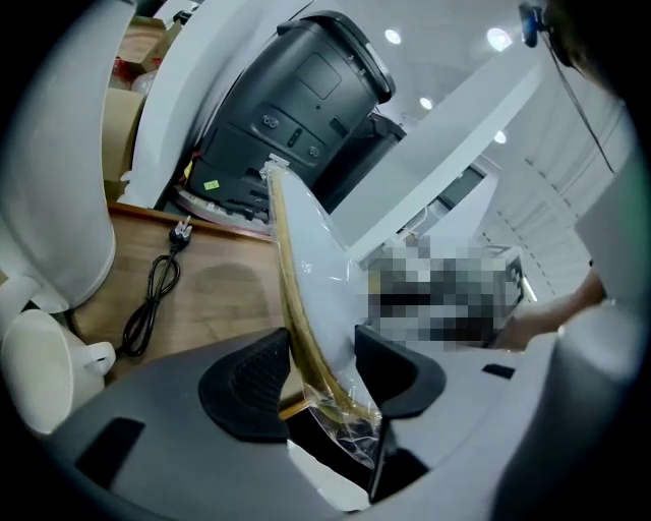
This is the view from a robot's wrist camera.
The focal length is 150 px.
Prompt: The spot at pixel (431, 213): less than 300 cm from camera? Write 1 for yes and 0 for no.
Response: 0

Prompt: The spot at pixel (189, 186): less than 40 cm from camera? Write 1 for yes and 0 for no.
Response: 0

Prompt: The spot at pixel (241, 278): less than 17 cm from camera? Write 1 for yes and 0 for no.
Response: 0

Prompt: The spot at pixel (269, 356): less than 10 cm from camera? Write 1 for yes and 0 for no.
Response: 1

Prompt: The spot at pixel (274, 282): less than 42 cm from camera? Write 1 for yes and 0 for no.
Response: 1

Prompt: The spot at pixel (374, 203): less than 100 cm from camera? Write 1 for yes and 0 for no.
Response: 1

